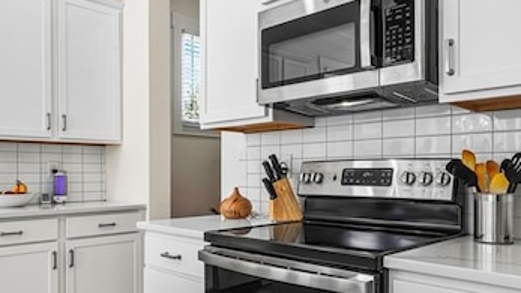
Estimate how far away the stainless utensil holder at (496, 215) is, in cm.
158.1
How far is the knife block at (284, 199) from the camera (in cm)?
228.3
